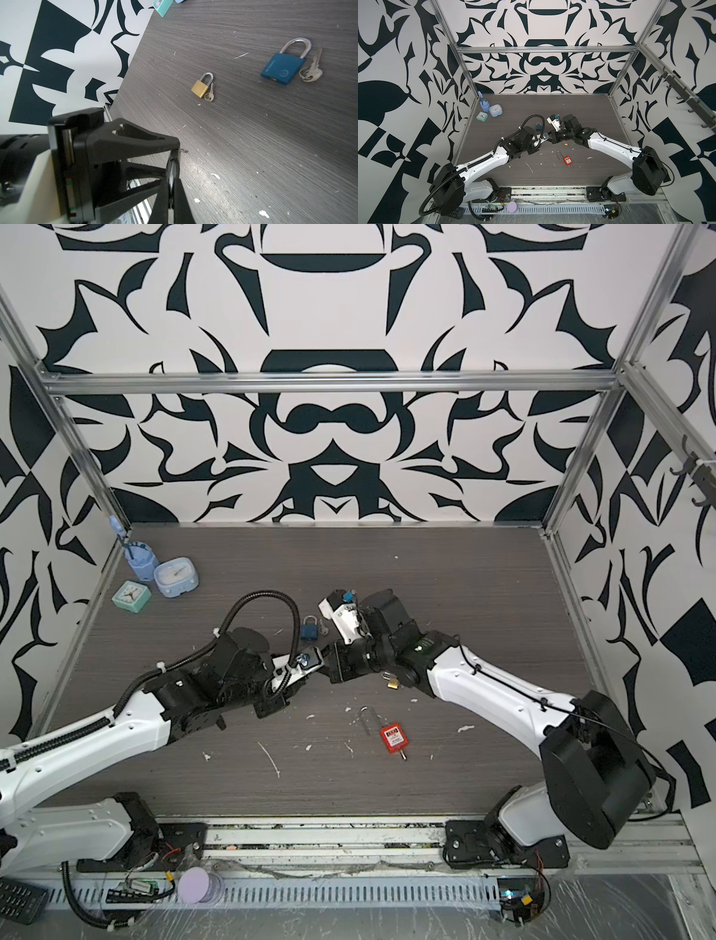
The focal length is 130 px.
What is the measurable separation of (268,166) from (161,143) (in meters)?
0.167

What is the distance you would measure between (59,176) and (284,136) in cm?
25.9

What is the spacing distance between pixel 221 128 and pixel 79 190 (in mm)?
218

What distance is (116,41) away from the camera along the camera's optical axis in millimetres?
540

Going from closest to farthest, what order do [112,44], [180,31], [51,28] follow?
[180,31], [51,28], [112,44]

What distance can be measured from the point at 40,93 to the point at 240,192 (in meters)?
0.697

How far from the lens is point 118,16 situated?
0.505 m

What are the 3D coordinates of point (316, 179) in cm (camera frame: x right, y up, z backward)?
(17.5, -7.4, -15.0)

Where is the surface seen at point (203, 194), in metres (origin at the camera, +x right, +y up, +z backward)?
(0.061, -0.142, -0.233)

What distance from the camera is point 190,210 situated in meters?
0.065

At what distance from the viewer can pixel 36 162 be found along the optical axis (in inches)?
3.35

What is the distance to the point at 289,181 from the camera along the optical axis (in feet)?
0.538

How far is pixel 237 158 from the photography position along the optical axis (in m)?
0.208

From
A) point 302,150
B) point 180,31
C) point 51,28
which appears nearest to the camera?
point 302,150

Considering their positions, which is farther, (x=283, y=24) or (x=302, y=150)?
(x=283, y=24)

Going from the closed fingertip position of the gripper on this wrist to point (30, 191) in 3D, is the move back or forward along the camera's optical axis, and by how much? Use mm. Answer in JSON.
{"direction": "back", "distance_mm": 25}

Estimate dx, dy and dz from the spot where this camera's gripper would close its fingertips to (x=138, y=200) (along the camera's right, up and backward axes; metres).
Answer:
(-0.029, -0.024, -0.021)

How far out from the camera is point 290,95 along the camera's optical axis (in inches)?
7.13

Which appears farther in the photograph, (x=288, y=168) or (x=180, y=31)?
(x=180, y=31)

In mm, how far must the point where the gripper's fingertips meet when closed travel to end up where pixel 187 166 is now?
184

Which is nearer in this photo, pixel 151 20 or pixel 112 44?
pixel 151 20

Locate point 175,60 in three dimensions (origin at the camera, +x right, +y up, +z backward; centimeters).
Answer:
(1.1, 14.0, -35.8)

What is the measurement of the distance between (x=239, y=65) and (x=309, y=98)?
0.111 m

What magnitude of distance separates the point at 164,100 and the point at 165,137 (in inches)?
9.01

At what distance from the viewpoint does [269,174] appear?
0.178m

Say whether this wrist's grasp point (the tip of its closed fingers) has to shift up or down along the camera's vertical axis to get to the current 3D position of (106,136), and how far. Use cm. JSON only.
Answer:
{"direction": "up", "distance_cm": 3.3}

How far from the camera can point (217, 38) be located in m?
0.280
